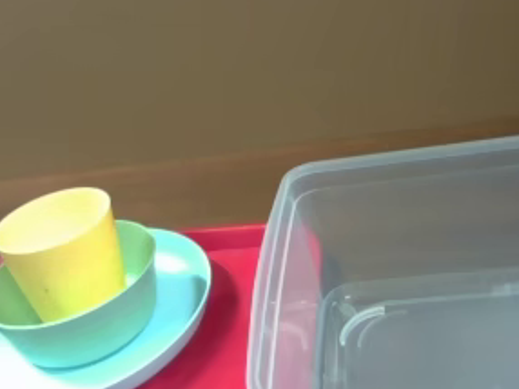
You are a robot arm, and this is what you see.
**Question:** Turning the photo upside down by spinning it 180 degrees, on which side would the yellow cup appear, right or left?
(a) left
(b) right
**Answer:** b

**Question:** Which way, left or right, is the correct direction to pan the camera to centre the yellow cup?
(a) right
(b) left
**Answer:** b

